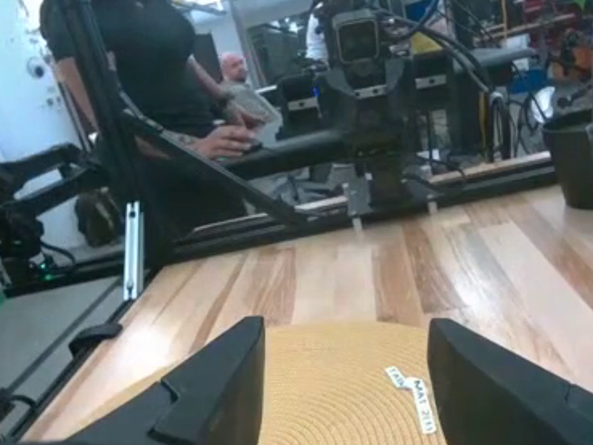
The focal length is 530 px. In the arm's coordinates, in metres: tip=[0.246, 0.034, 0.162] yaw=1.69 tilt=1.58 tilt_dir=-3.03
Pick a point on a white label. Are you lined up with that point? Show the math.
White label: pixel (396, 375)
Where the gripper would land if it went straight down: below the picture
Offset right in the picture ≈ 0.024 m
Offset up in the picture ≈ 0.252 m
Picture right, in the arm's axes = (cos(yaw), sin(yaw)) = (cos(1.69), sin(1.69)) = (-0.119, 0.993)
Picture up, in the arm's axes = (-sin(yaw), cos(yaw)) = (-0.993, -0.119)
Move = offset right × picture right + offset up × picture up = 0.024 × (-0.119, 0.993) + 0.252 × (-0.993, -0.119) = (-0.253, -0.006) m
New position = tip + move = (0.246, 0.034) + (-0.253, -0.006) = (-0.007, 0.028) m
Distance to move = √((-0.253)² + (-0.006)²) = 0.253 m
Lined up (within 0.02 m)? 0.253 ≥ 0.02, so no
